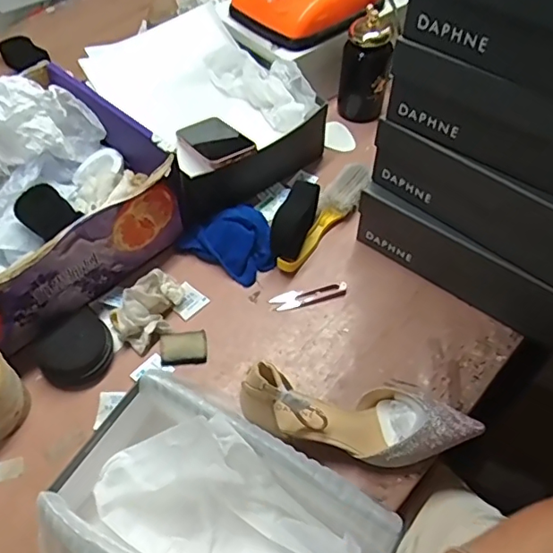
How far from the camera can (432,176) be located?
65.2cm

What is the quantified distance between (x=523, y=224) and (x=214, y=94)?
20.52 inches

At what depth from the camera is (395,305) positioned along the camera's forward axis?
725mm

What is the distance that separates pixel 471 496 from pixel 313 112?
569 millimetres

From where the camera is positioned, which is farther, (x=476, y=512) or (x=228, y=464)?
(x=476, y=512)

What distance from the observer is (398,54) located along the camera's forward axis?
1.929ft

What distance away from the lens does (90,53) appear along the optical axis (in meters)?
0.859

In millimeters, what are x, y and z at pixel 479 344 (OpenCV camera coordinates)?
(250, 86, 676)

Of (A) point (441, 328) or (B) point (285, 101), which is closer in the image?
(A) point (441, 328)

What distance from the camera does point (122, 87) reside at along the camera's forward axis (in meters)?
0.878

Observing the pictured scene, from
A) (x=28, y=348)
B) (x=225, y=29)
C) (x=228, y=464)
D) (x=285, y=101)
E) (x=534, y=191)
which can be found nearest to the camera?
(x=228, y=464)

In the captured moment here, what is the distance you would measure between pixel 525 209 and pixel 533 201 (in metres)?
0.013

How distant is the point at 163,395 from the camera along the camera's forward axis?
0.542 metres

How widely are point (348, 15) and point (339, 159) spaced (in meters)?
0.236

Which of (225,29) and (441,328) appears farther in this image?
(225,29)

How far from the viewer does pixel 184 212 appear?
0.760 meters

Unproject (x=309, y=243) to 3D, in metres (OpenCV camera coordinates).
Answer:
(0.046, -0.045, 0.783)

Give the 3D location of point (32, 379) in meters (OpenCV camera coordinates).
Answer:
(-0.308, 0.130, 0.654)

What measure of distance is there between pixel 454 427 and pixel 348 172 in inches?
16.30

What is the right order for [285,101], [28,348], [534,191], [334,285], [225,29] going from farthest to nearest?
[225,29] → [285,101] → [334,285] → [28,348] → [534,191]

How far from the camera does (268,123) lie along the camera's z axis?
2.801 ft

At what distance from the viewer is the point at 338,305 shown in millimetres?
721

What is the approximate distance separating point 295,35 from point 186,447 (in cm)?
66.0
